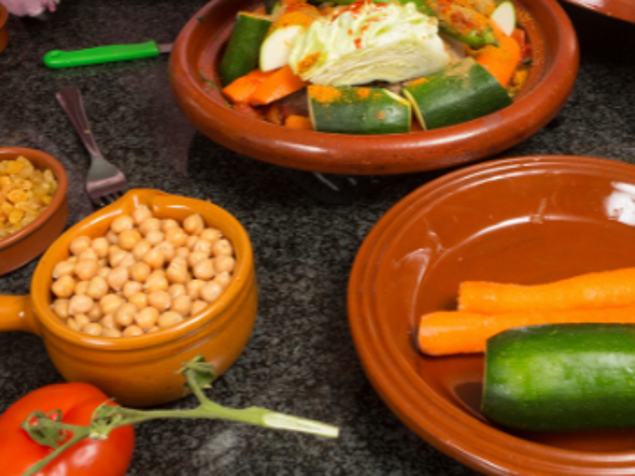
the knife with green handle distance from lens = 103.7cm
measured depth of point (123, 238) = 75.1cm
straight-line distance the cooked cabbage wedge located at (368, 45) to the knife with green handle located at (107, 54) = 27.7cm
